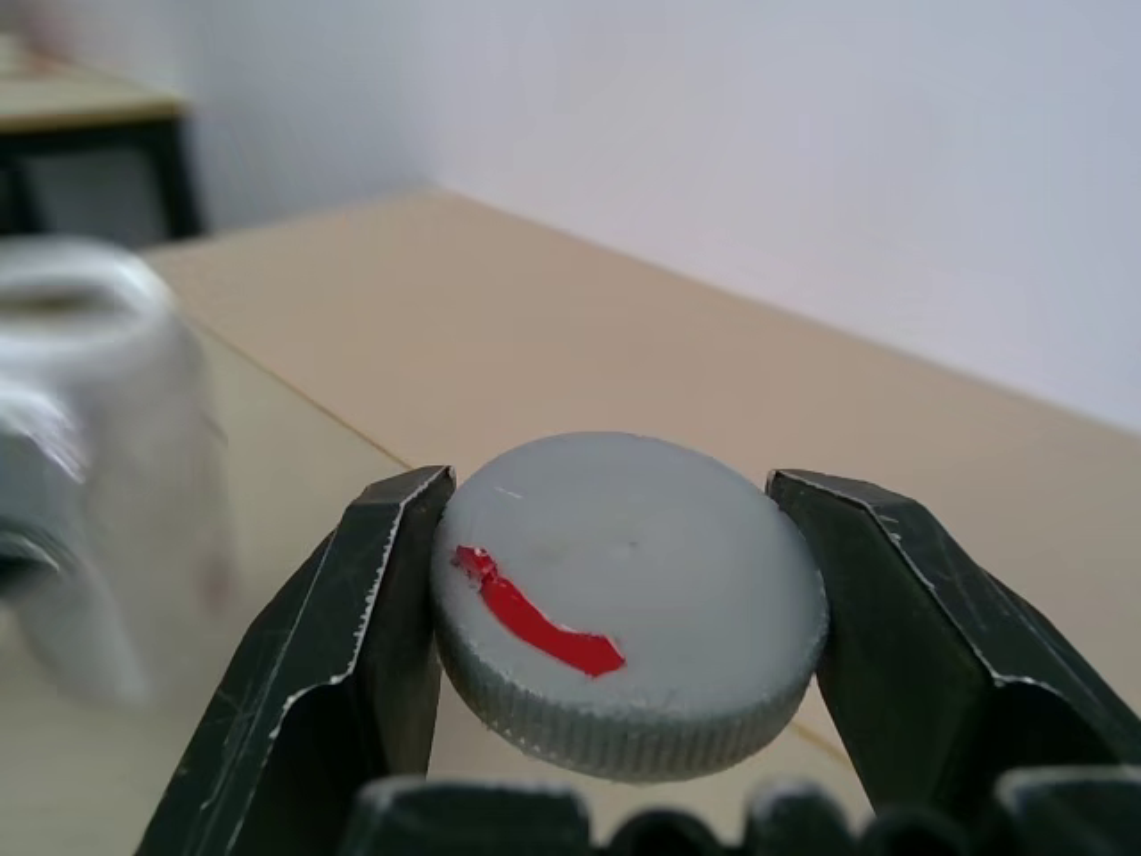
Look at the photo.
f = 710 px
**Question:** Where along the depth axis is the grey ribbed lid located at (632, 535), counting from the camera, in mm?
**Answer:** Approximately 86mm.

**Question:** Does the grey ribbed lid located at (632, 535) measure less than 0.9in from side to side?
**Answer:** No.

